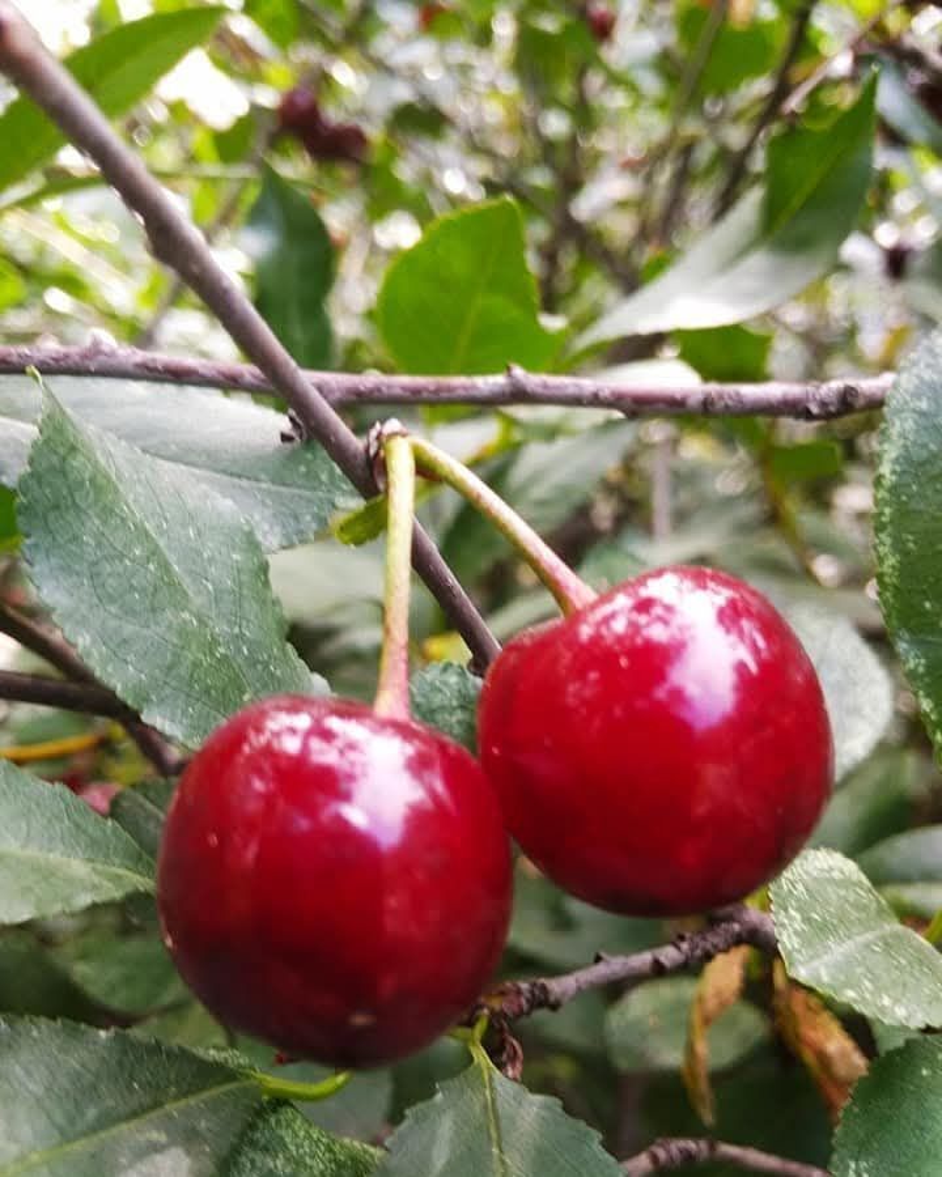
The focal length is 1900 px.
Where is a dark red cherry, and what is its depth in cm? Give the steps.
Position in the image: (335, 879)
Opposite edges: (244, 712), (424, 1044)
Span in the image = sqrt((424 - 244)^2 + (1044 - 712)^2) = 378 px
Physical span: about 2.1 cm
Depth = focal length * physical span / span in the image = 1900 * 2.1 / 378 = 10.6 cm
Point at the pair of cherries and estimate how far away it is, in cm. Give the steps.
Position in the image: (415, 824)
Opposite edges: (169, 944), (818, 683)
Span in the image = sqrt((818 - 169)^2 + (944 - 683)^2) = 700 px
Physical span: about 3.9 cm
Depth = focal length * physical span / span in the image = 1900 * 3.9 / 700 = 10.6 cm
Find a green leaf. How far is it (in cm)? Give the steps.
Position in the image: (151, 579)
Opposite edges: (41, 423), (247, 700)
Span in the image = sqrt((247 - 41)^2 + (700 - 423)^2) = 345 px
Physical span: about 2.3 cm
Depth = focal length * physical span / span in the image = 1900 * 2.3 / 345 = 12.7 cm
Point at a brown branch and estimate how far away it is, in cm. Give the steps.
Position in the image: (639, 963)
Opposite edges: (489, 1007), (769, 923)
Span in the image = sqrt((769 - 489)^2 + (1007 - 923)^2) = 292 px
Physical span: about 2.2 cm
Depth = focal length * physical span / span in the image = 1900 * 2.2 / 292 = 14.3 cm
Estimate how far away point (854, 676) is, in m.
0.18
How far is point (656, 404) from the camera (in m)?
0.15
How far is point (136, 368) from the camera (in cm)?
13.8
